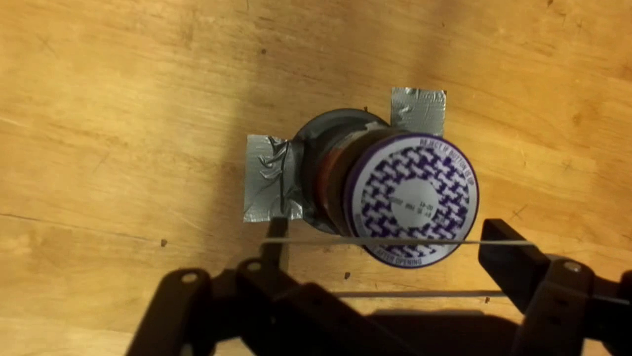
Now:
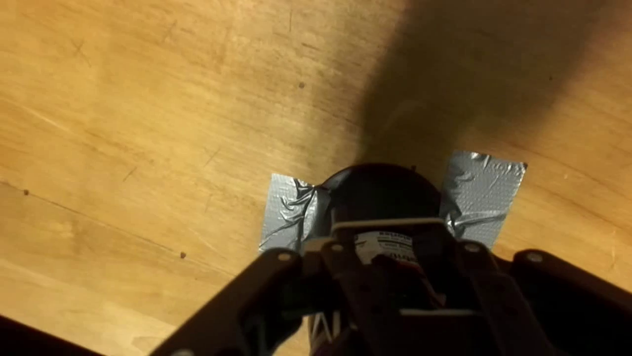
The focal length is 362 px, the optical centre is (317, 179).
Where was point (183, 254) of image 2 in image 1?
[164, 241]
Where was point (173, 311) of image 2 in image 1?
hidden
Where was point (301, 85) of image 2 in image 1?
[263, 51]
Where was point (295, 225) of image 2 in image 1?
[276, 182]
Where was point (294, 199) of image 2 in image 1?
[271, 156]
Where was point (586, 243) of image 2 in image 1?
[503, 148]
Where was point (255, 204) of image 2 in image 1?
[234, 170]
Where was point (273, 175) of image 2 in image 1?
[249, 136]
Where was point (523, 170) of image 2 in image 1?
[444, 96]
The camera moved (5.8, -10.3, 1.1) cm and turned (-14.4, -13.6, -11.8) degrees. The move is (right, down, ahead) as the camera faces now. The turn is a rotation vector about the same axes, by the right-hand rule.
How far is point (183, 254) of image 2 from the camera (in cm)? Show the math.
Match in image 1: (164, 241)
Lens distortion: small
Without the rotation = (164, 241) rotated by (14.4, 13.6, 11.8) degrees = (258, 127)
Shift in y = 127 - 254 = -127 px
Pixels from centre = 127 - 179 = -52 px
Depth = (focal length × move down - pixels from centre × move ahead) / shift = (362 × (-10.3) - (-52) × 1.1) / (-127) = (-3728.6 - (-57.2)) / (-127) = -3671.4 / (-127) = 28.9 cm
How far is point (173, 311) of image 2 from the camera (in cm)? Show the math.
Match in image 1: hidden, so can't triangulate
Depth by eye ≈ 31.4 cm
